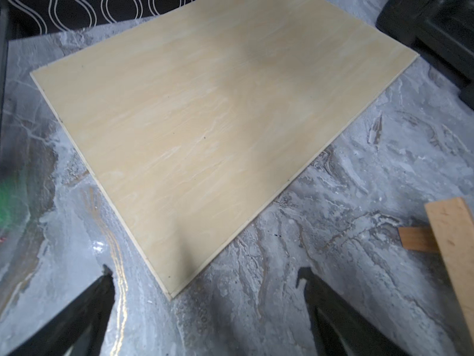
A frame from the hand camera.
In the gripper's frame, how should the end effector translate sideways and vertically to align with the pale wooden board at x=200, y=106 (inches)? It's 0.5 inches left and 1.9 inches up in the gripper's frame.
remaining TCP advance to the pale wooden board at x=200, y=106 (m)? Around 0.184 meters forward.
